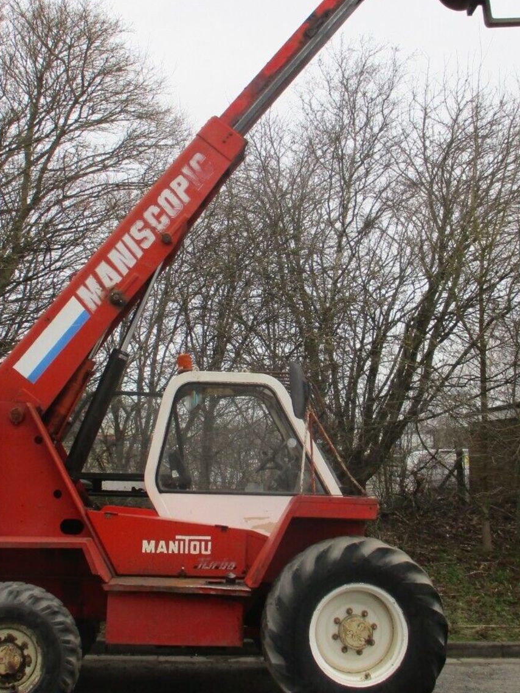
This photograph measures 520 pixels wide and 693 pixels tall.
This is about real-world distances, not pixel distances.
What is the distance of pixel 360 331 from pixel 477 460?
237 centimetres

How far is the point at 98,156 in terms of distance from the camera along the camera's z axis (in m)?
14.0

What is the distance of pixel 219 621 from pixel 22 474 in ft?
5.61

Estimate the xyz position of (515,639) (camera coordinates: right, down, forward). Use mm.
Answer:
(2758, 3156, 10436)

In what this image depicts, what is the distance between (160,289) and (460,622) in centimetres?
615

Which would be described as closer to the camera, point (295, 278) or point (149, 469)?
point (149, 469)

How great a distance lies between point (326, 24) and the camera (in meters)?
7.41

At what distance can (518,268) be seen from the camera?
1303 cm

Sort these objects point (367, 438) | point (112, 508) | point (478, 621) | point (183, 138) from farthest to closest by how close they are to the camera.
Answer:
1. point (183, 138)
2. point (367, 438)
3. point (478, 621)
4. point (112, 508)

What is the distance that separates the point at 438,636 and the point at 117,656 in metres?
3.88

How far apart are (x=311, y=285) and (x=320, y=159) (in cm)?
196

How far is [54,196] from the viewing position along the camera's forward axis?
43.4ft

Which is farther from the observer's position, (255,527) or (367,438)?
(367,438)

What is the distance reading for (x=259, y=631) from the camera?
23.5ft

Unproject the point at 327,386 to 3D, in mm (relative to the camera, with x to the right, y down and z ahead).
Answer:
(918, 535, 13111)

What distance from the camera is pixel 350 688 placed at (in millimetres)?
6411

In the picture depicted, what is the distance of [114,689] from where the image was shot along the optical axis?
7.78 m

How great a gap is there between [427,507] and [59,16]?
361 inches

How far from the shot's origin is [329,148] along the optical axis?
14.0m

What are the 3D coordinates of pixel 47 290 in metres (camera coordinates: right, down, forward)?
(-2.82, -0.74, 12.81)

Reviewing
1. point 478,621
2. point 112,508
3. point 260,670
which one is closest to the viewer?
point 112,508

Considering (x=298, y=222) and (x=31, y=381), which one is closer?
(x=31, y=381)

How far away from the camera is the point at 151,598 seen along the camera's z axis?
657 cm
